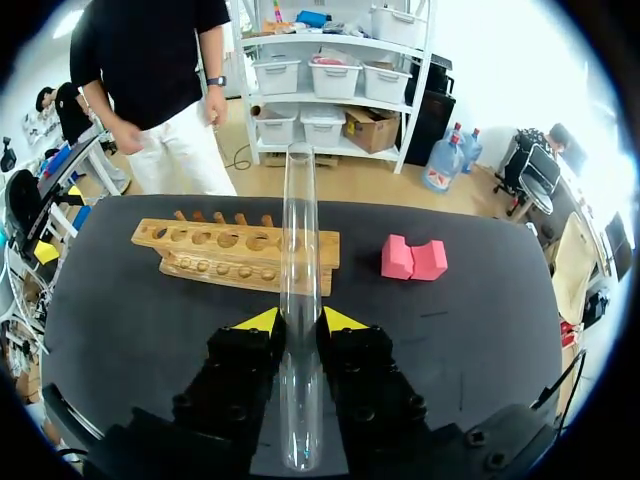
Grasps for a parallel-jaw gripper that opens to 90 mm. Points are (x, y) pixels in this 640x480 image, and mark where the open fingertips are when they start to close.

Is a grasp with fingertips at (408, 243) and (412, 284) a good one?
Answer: Yes

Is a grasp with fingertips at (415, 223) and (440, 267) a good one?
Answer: No

